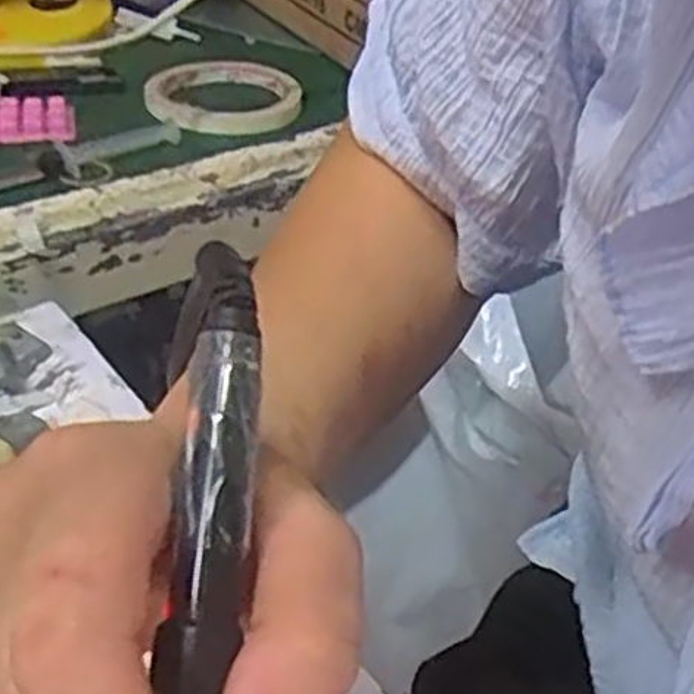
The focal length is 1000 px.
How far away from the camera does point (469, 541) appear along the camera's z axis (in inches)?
33.95

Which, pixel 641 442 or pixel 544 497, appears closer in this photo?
pixel 641 442

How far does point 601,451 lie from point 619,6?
0.124 m

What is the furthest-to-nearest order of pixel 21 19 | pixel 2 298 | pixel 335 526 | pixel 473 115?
pixel 21 19
pixel 2 298
pixel 473 115
pixel 335 526

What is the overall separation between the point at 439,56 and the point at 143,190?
0.867ft

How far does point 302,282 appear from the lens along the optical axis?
339 mm

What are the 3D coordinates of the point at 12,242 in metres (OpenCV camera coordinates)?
(-0.162, -0.050, 0.511)

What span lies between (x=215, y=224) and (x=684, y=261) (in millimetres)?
358

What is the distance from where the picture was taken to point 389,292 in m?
0.354

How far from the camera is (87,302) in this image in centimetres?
54.2

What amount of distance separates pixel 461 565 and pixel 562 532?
44.2cm

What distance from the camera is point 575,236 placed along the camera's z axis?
0.294m

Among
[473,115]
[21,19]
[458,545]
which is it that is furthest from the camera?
[458,545]

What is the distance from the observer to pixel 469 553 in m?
0.869

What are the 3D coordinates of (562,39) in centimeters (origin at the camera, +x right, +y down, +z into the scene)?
(6.0, -8.5, 28.2)

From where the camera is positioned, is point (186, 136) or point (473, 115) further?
point (186, 136)

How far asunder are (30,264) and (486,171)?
0.264m

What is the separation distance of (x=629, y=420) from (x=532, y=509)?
52.2 cm

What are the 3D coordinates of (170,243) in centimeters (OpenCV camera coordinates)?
(-9.4, -5.4, 55.5)

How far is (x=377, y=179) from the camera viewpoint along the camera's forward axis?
0.396 m

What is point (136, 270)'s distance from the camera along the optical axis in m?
0.551

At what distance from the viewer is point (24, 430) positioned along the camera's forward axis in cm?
40.7

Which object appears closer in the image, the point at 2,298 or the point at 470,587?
the point at 2,298
